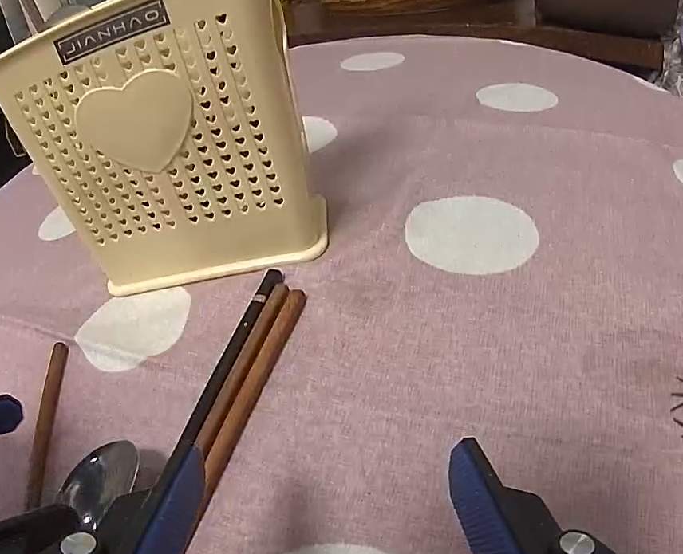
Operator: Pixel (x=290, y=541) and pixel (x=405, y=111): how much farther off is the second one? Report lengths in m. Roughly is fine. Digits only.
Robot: 0.23
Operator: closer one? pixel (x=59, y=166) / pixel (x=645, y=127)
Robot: pixel (x=59, y=166)
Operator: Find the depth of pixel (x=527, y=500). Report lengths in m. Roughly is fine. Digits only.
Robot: 0.09
